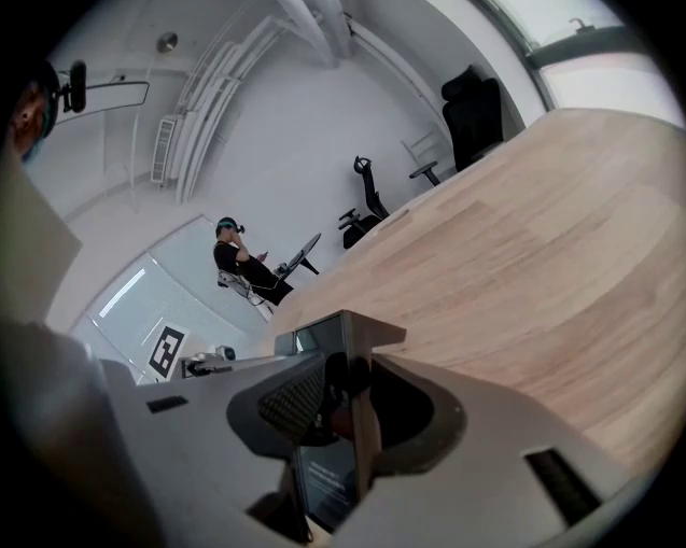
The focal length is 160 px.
<question>The spot at [346, 190] or the person at [241, 264], farther from camera? Use a full sentence. If it isn't there, say None.</question>
<answer>When the spot at [346, 190] and the person at [241, 264] are compared by camera distance, the farther is the spot at [346, 190].</answer>
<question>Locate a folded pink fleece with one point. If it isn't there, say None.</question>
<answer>None</answer>
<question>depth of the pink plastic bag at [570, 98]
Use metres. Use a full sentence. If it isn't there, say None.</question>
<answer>None</answer>
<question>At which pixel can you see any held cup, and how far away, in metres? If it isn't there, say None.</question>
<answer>None</answer>
